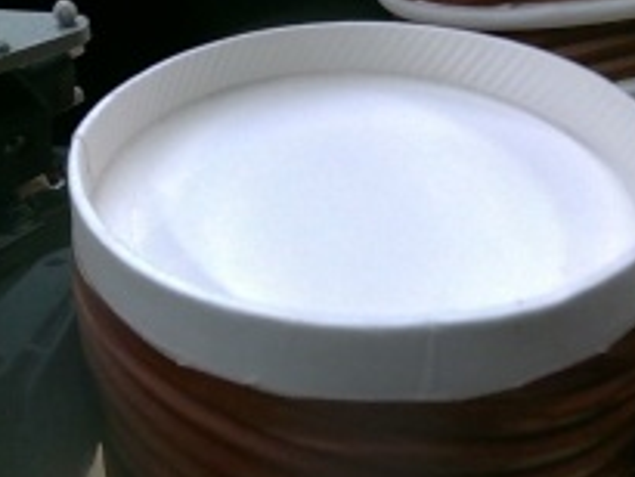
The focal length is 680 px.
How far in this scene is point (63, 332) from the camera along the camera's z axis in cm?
7.6

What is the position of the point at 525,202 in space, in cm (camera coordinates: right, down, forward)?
(2.2, -0.4, 7.4)

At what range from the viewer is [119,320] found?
0.064 m

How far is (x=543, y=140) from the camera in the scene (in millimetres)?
82

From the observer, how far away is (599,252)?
0.068 metres

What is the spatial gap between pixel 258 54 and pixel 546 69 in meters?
0.037

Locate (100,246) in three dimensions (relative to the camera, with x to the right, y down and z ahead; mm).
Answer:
(-20, 1, 63)

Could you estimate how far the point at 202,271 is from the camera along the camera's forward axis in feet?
0.220

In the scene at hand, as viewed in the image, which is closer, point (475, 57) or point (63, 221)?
point (475, 57)

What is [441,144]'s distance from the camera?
8.2 cm

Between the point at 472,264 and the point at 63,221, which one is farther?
the point at 63,221

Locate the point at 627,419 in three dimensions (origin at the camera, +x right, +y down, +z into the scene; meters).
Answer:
(0.032, 0.019, 0.071)

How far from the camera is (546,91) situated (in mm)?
84

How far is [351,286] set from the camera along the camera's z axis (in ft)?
0.215

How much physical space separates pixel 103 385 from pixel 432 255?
0.038 metres

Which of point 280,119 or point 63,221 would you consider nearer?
point 280,119

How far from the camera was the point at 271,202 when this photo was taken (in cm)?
7.5

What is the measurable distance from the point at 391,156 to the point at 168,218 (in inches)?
1.07

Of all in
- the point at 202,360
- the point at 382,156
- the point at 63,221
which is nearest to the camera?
the point at 202,360

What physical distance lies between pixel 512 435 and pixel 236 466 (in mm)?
25

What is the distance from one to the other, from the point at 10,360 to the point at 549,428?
5.4 cm

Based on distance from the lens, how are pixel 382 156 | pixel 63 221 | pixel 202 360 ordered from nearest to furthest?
pixel 202 360 < pixel 382 156 < pixel 63 221

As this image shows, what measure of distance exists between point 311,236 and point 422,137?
0.022m
